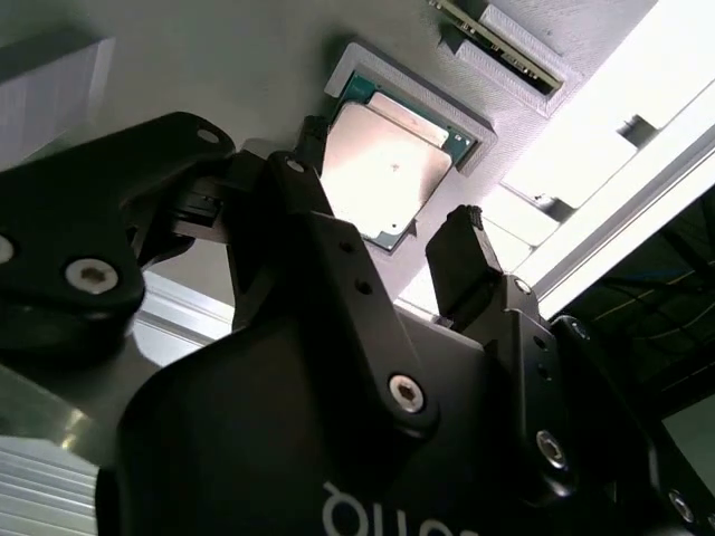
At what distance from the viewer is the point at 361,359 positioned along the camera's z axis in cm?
6.9

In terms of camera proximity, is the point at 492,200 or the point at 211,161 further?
the point at 492,200

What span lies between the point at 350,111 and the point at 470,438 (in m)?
0.104

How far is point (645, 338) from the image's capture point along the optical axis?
134.8 cm

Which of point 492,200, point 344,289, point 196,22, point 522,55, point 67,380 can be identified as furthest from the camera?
point 492,200

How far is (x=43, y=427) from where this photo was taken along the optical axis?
62 mm

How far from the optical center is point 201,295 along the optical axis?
0.725 ft

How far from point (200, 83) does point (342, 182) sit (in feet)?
0.194

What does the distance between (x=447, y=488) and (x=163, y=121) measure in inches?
3.74

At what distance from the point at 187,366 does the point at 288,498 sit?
23 mm

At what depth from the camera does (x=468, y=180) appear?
16.8 centimetres

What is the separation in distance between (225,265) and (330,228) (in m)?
0.119

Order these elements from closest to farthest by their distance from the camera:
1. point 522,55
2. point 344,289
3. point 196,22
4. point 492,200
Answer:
point 344,289, point 522,55, point 196,22, point 492,200

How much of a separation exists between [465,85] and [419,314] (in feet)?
0.373

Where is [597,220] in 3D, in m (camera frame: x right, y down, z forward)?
(0.102, -0.019, 0.186)

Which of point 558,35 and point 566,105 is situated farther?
point 566,105

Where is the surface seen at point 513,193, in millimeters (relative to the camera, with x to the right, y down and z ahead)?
(65, -30, 181)

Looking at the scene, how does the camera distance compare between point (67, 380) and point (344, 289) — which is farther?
point (344, 289)

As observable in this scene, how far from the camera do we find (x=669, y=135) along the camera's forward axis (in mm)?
162

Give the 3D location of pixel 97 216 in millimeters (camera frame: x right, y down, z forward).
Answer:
(-41, -8, 71)

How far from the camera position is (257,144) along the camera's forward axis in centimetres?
16.4

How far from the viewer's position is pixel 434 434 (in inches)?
2.65

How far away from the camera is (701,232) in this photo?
1078mm
